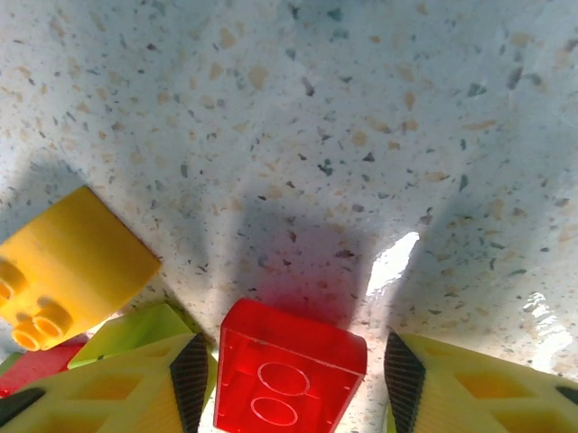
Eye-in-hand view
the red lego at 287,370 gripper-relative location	Left 0.1 inches; down 0.0 inches; back 0.2 inches.
